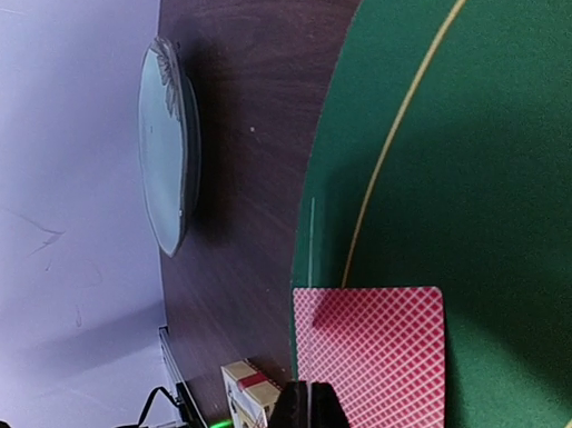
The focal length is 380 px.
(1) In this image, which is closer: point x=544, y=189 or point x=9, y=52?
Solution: Pretty sure it's point x=544, y=189.
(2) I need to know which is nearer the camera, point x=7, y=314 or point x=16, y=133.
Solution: That's point x=16, y=133.
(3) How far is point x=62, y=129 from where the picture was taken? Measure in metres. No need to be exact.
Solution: Depth: 0.42 metres.
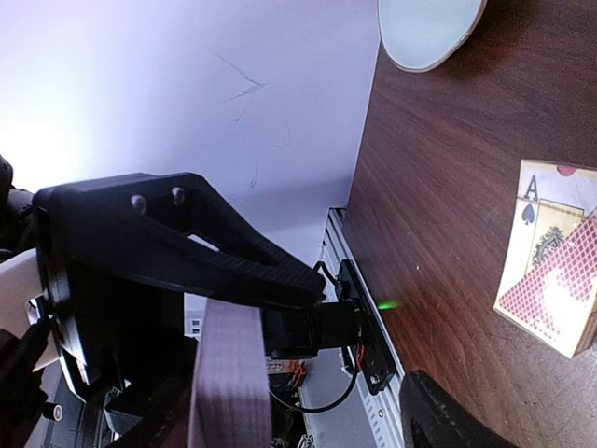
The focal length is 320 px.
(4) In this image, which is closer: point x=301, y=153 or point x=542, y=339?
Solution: Pretty sure it's point x=542, y=339.
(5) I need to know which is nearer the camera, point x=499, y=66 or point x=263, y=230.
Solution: That's point x=499, y=66.
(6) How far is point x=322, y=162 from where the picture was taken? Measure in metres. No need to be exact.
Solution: Depth: 0.50 metres.
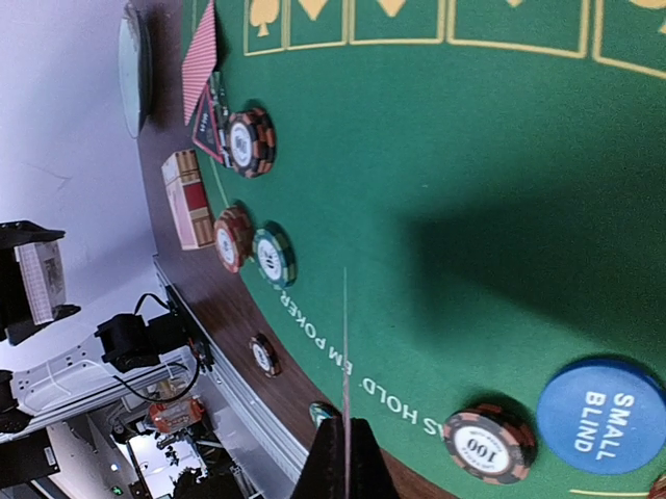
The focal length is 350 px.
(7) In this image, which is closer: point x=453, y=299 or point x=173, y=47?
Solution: Pretty sure it's point x=453, y=299.
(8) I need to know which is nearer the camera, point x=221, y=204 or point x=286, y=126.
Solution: That's point x=286, y=126.
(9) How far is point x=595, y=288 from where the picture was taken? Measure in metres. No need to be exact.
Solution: Depth: 0.08 metres.
